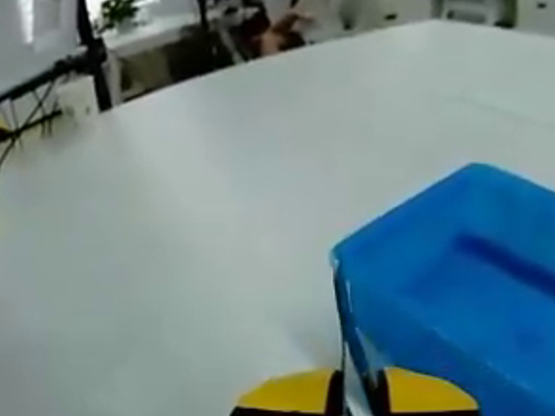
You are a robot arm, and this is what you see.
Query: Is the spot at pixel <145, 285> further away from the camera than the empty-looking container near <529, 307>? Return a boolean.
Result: true
